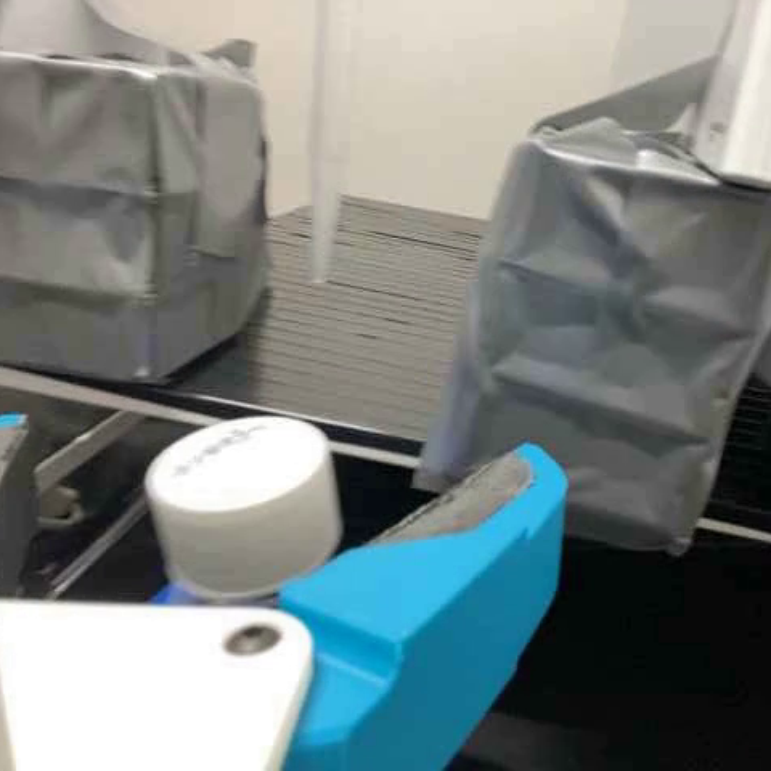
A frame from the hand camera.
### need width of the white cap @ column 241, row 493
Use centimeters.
Roughly 4.0 centimetres

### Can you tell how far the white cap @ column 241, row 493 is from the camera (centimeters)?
Roughly 15.1 centimetres

